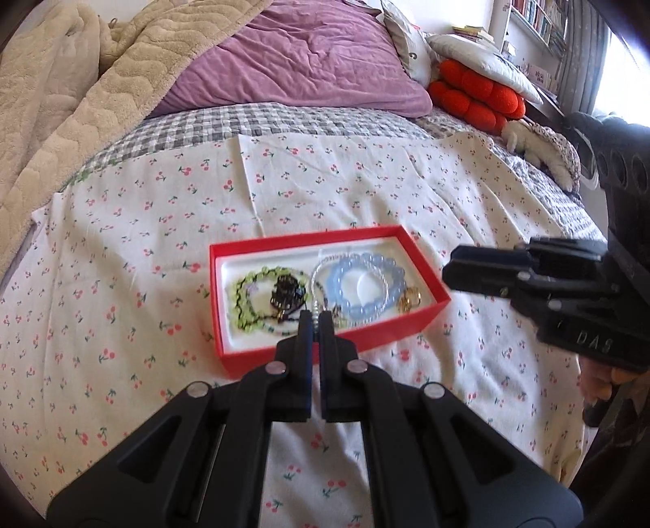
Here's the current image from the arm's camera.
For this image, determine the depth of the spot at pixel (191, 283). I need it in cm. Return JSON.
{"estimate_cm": 21.5}
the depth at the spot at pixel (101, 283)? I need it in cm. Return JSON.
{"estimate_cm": 18.8}
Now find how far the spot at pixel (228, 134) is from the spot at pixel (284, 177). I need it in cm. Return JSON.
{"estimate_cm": 12.2}
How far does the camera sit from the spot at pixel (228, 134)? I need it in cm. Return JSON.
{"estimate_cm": 33.5}
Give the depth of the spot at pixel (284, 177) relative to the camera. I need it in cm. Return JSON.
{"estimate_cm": 32.2}
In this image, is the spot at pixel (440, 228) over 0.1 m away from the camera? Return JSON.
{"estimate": true}
